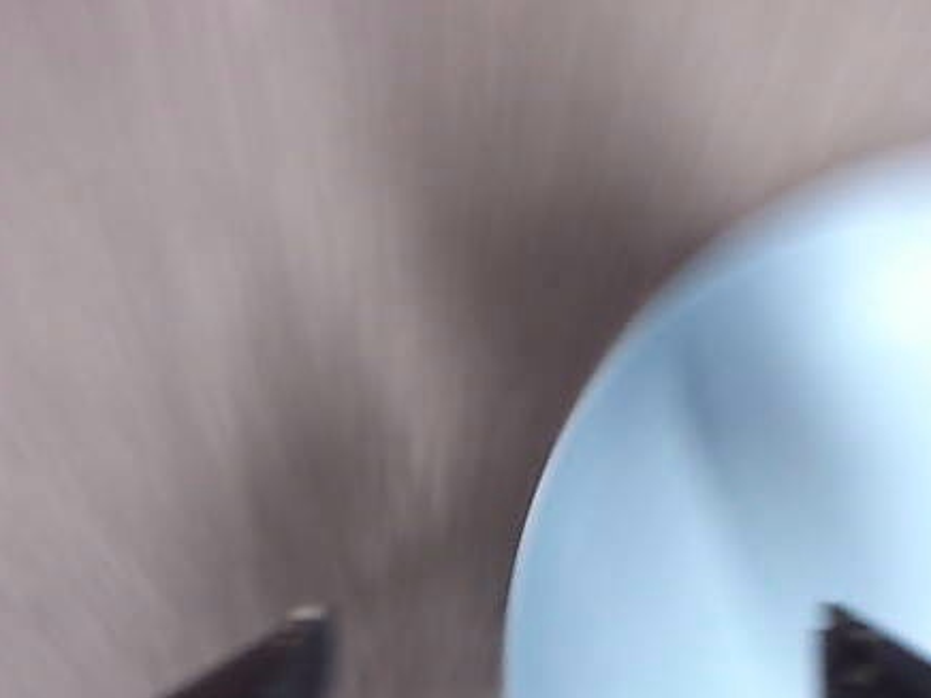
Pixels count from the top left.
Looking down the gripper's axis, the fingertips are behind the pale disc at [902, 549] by 101 millimetres.
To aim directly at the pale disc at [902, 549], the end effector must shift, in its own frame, down.
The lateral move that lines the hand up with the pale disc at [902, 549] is 81 millimetres to the right.
